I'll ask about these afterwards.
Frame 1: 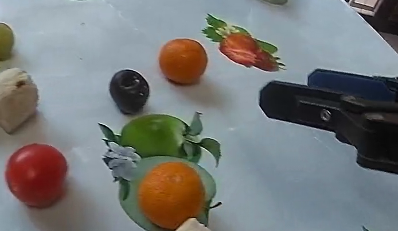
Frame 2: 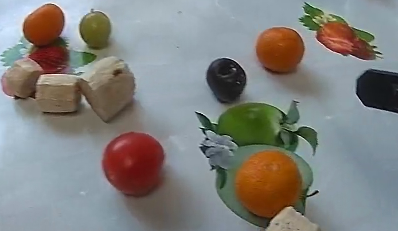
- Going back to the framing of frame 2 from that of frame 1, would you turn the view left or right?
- Left.
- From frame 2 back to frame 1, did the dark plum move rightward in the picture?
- No.
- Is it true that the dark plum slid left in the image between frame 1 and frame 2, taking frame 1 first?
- No.
